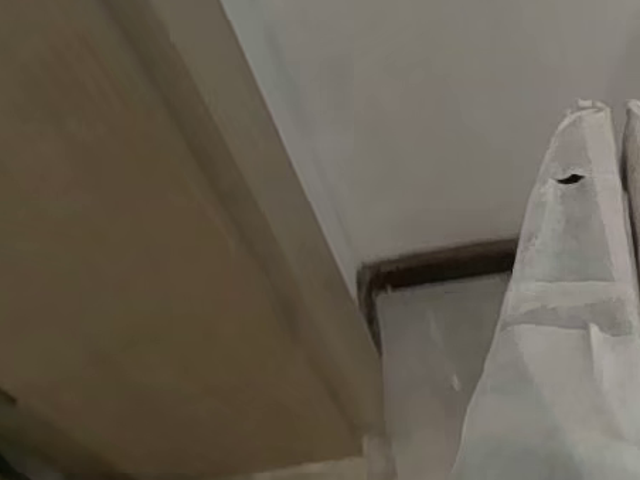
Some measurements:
Operator: How far from the camera would you say pixel <247, 378> is?
Robot: The camera is 62.3 cm from pixel <247, 378>.
Operator: How far from the camera would you say pixel <77, 439> is?
Robot: The camera is 70.7 cm from pixel <77, 439>.
Operator: How far from the camera would you say pixel <472, 81> is?
Robot: The camera is 62.6 cm from pixel <472, 81>.
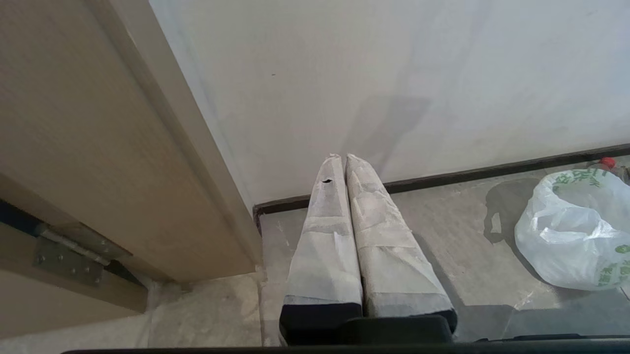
Operator: How far from the camera would you say pixel <121, 102> is?
Robot: The camera is 29.2 cm from pixel <121, 102>.
Operator: How far from the camera would you say pixel <124, 78> is?
Robot: The camera is 27.3 cm from pixel <124, 78>.
Operator: How far from the camera would you say pixel <467, 118> is?
Robot: The camera is 65.8 cm from pixel <467, 118>.
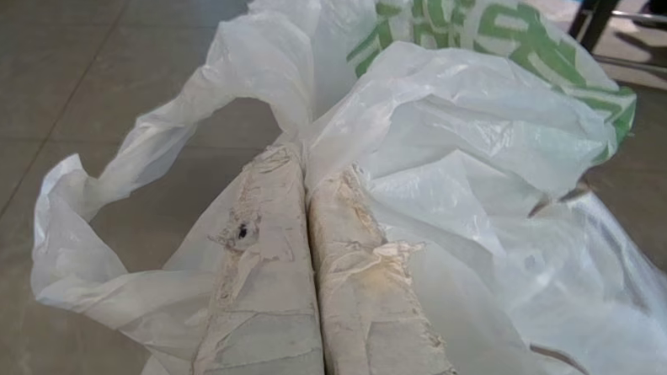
Operator: How far from the camera would you say pixel <135, 70> is?
Robot: The camera is 145.8 cm from pixel <135, 70>.
Operator: How far from the camera would you say pixel <666, 99> is?
Robot: The camera is 162.3 cm from pixel <666, 99>.
Operator: How far from the camera would you say pixel <93, 147> is?
Robot: The camera is 119.0 cm from pixel <93, 147>.
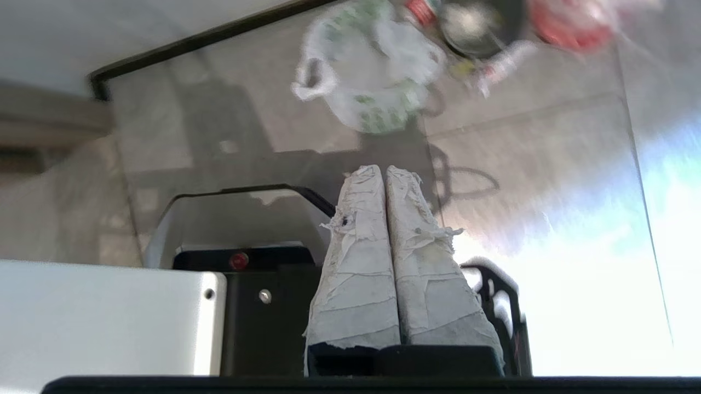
Operator: How far from the camera would you say pixel <573, 162> is?
Robot: The camera is 74.2 cm from pixel <573, 162>.
Operator: How far from the camera would you say pixel <250, 324> is?
Robot: The camera is 38.2 cm from pixel <250, 324>.
Operator: How far from the camera would you say pixel <298, 137> is?
Robot: The camera is 86.3 cm from pixel <298, 137>.
